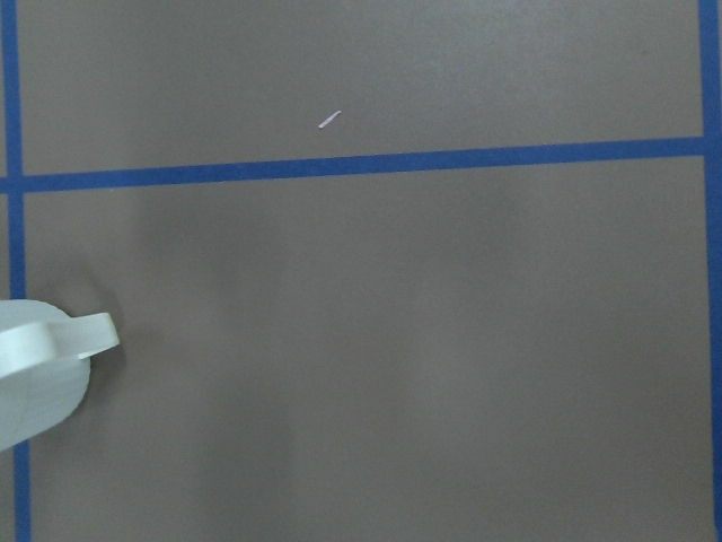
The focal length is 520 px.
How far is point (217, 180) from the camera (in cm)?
29.6
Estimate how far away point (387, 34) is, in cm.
28.7
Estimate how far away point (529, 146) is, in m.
0.281
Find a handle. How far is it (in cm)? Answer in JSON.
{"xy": [31, 344], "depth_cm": 22.9}
